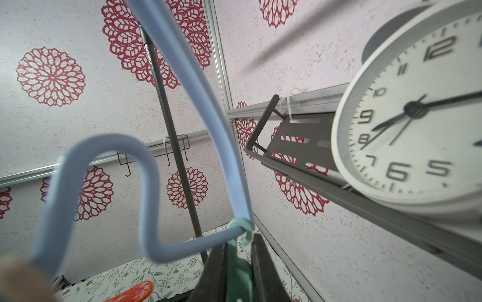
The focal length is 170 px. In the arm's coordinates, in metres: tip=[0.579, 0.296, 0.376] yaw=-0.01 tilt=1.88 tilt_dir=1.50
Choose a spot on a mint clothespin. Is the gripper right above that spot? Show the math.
Mint clothespin: at (238, 273)
Going straight down, the gripper lands at: (240, 244)
Offset right in the image: about 0.001 m
Offset up in the image: about -0.027 m
Image right, in the arm's axes = (cos(yaw), sin(yaw)) = (cos(-0.01), sin(-0.01)) = (1.000, -0.010)
Image up, in the arm's axes = (-sin(yaw), cos(yaw)) = (0.010, 1.000)
Move = offset right * image right + offset up * image up = 0.001 * (1.000, -0.010) + (-0.027) * (0.010, 1.000) = (0.001, -0.027) m
Goal = tip + move = (0.579, 0.296) + (0.001, -0.027) = (0.580, 0.269) m
Distance to move = sqrt(0.001^2 + (-0.027)^2) = 0.027 m
Lined up (within 0.02 m)? 0.027 >= 0.02, so no
